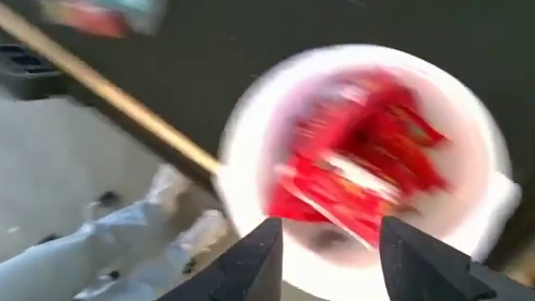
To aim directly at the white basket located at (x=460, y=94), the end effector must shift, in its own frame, up.
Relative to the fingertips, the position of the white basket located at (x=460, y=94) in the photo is higher.
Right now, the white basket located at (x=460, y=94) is 10.5 cm from the gripper tips.
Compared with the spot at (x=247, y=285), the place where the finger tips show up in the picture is higher.
